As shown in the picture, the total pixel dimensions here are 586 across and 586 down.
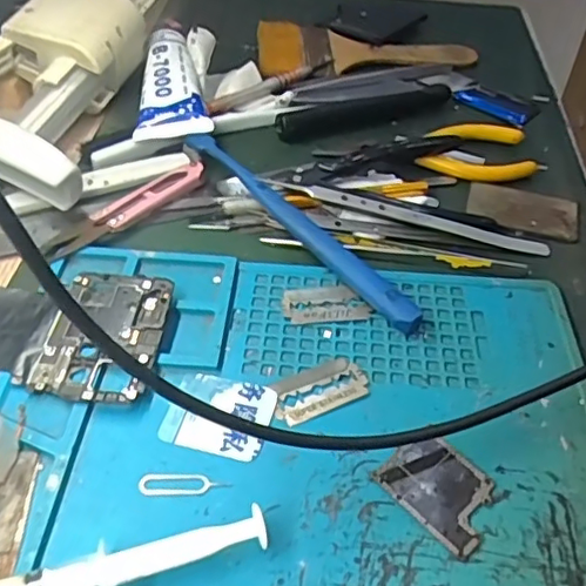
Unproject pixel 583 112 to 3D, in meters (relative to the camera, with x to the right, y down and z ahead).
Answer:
(0.522, -0.326, 1.174)

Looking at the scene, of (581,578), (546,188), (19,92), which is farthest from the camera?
(19,92)

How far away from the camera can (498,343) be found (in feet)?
0.97

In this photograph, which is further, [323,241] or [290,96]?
[290,96]

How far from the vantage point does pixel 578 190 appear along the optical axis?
380mm

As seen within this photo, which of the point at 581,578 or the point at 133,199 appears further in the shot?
the point at 133,199

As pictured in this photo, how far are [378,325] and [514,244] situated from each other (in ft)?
0.32

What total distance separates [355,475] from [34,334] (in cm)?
14.8

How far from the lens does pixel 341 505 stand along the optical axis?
0.24 metres

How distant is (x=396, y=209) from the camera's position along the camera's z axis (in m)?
0.34

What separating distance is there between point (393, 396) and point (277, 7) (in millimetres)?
405

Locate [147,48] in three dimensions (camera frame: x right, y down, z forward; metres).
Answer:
(-0.096, -0.162, 0.438)

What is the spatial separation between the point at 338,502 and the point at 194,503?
0.05 metres

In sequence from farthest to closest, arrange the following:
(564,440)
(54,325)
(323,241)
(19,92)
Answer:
(19,92) → (323,241) → (54,325) → (564,440)

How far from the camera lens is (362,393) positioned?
0.27 m

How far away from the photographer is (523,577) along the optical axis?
0.730ft

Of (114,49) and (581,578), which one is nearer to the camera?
(581,578)

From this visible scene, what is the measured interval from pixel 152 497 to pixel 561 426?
0.535 feet

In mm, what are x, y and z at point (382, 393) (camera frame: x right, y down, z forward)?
(37, 42, 274)

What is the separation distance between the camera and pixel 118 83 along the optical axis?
429 millimetres

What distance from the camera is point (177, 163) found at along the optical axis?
0.38 m

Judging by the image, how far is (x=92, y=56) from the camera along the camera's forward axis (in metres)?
0.39

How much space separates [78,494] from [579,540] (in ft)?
0.59
